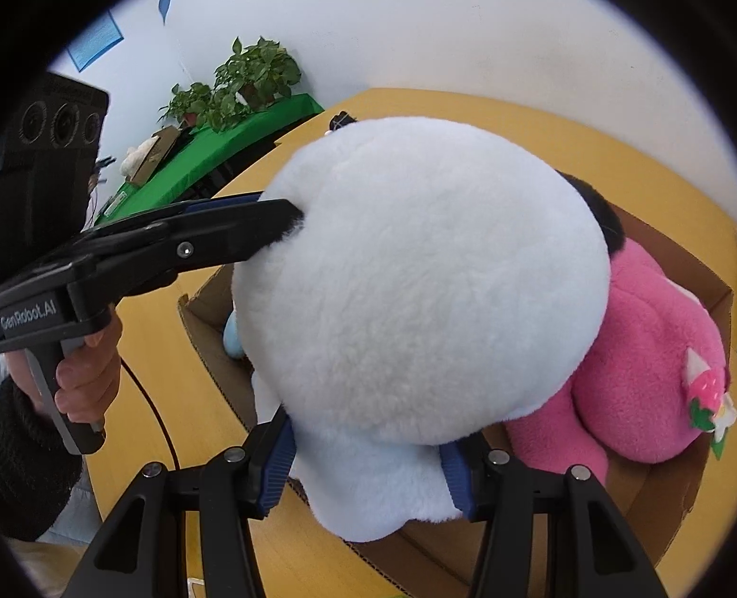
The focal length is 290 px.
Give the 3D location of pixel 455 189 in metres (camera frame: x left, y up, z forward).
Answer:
(-0.026, 0.034, 0.082)

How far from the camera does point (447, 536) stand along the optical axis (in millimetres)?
165

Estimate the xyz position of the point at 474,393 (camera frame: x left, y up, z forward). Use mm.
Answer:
(-33, -29, 83)

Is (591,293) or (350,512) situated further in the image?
(350,512)

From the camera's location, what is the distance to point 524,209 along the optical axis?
3.26 inches

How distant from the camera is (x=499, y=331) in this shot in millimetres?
80

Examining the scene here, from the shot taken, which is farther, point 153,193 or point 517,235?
point 153,193

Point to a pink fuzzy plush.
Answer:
(650, 371)

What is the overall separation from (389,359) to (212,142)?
4.257 feet

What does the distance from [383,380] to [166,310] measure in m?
0.48

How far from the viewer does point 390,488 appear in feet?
0.33

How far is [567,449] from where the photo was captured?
0.15 meters

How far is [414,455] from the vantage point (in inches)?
3.95

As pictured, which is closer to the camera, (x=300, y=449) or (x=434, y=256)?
(x=434, y=256)

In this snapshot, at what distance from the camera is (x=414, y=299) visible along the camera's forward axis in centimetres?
8.3

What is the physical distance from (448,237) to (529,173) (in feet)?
0.15

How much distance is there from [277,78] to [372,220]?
3.908ft

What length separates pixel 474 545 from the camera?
0.15 meters
